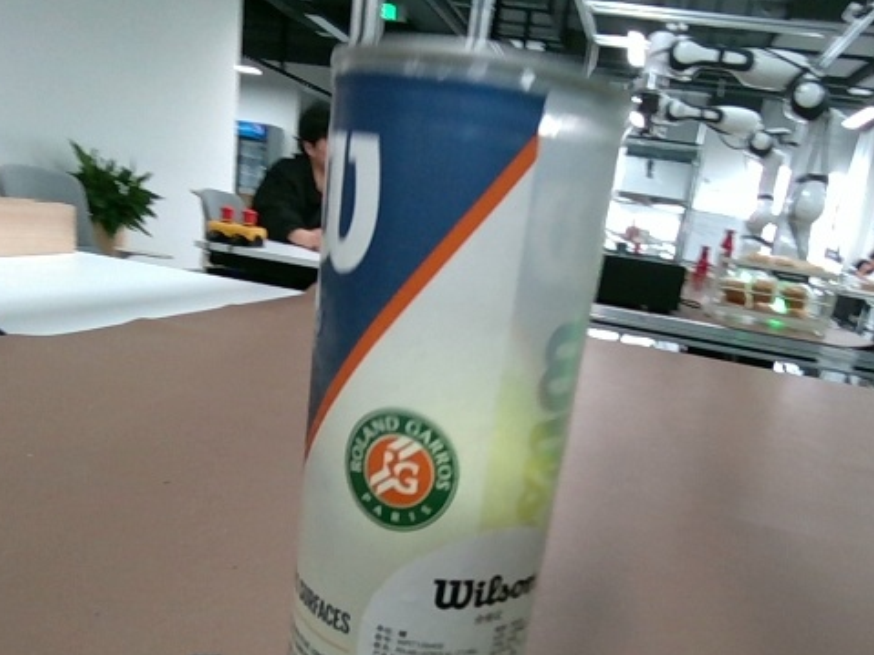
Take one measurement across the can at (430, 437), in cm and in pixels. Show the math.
Real span ≈ 6.5 cm
Edges: (310, 428), (562, 448)
Span in the image = √((562 - 310)² + (448 - 428)²) = 253 px
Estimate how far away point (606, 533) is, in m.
0.445
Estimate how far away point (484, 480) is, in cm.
17.1
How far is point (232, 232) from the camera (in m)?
2.070
